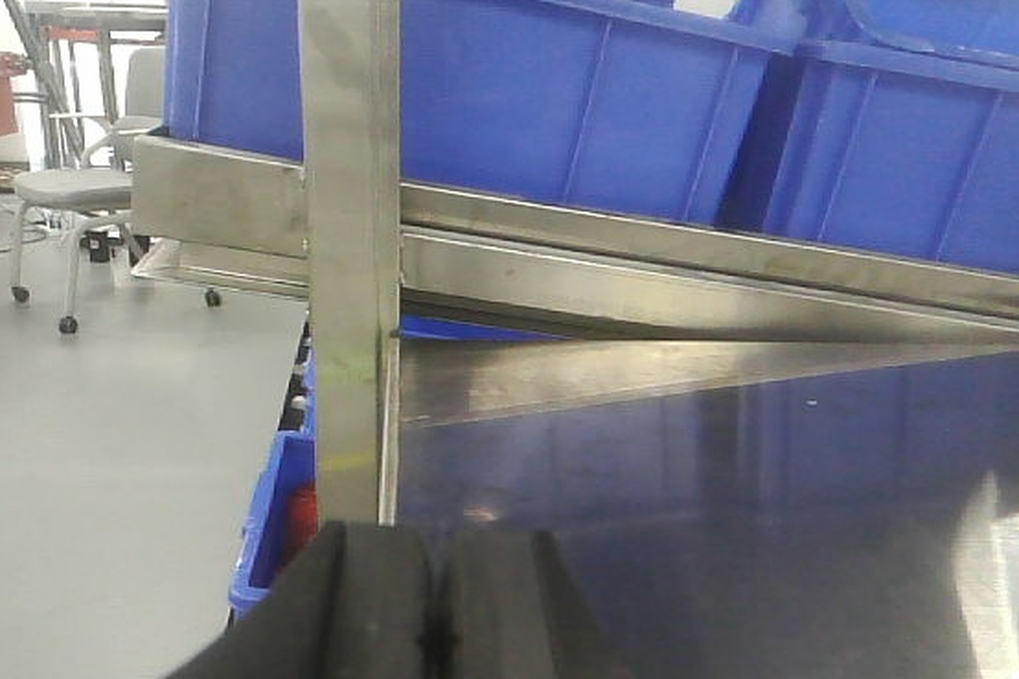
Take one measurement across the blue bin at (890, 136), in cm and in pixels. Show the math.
Real size ≈ 14.5 cm
Edge pixels: (872, 248), (904, 54)
Size in the image = √((904 - 872)² + (248 - 54)²) = 197 px
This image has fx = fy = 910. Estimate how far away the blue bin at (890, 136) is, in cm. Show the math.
Depth = focal length · real size / size in the image = 910 · 14.5 / 197 = 67.0 cm
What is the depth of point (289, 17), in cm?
65.4
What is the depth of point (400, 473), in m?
0.464
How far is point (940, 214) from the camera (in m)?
0.715
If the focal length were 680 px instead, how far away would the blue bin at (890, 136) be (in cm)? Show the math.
Depth = focal length · real size / size in the image = 680 · 14.5 / 197 = 50.1 cm
